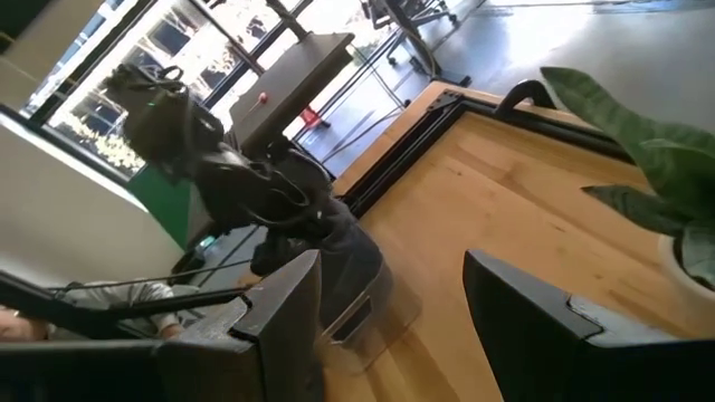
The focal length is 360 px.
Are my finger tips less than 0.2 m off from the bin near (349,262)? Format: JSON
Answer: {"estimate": false}
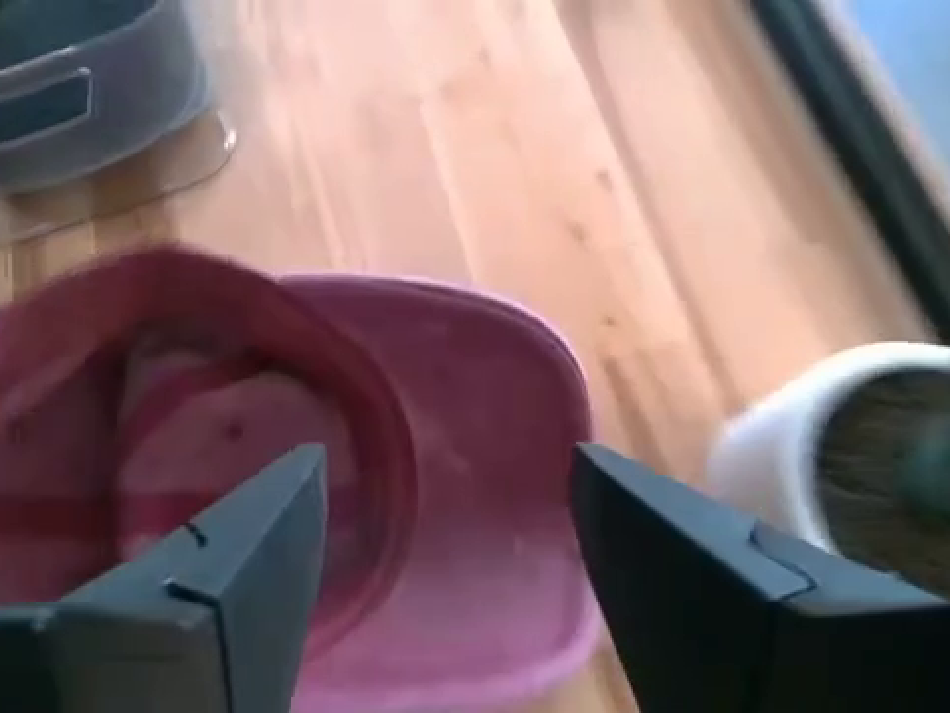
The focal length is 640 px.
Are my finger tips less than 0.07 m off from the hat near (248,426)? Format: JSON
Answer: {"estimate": false}
